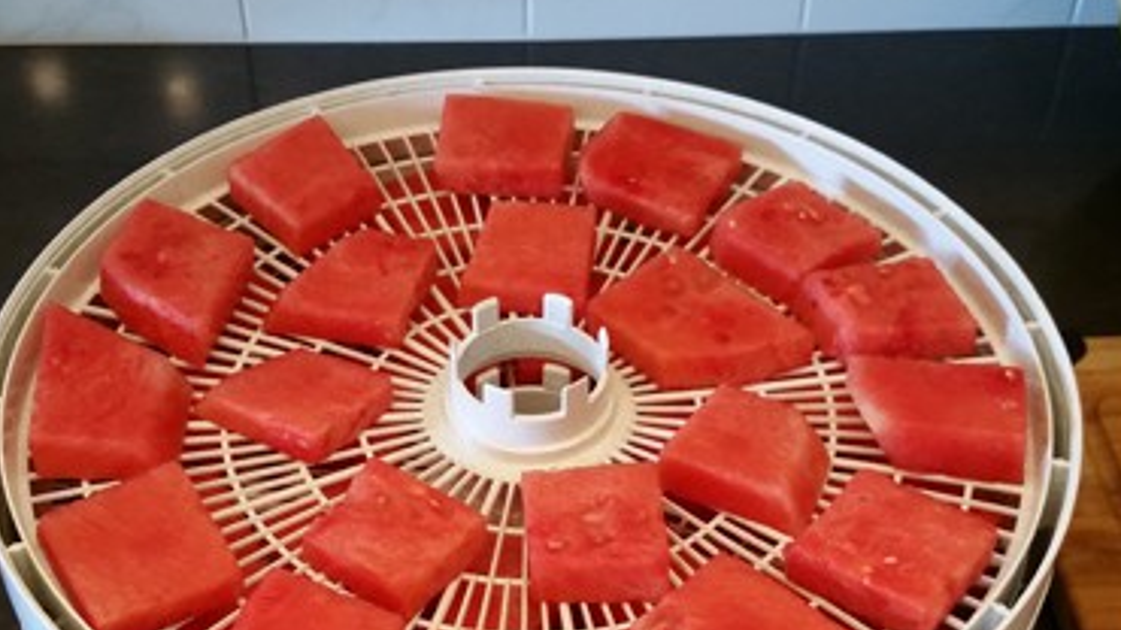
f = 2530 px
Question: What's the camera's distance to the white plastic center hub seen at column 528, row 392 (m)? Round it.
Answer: It's roughly 0.90m from the lens.

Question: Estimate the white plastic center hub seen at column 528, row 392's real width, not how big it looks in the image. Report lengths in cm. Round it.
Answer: Best guess: 7cm.

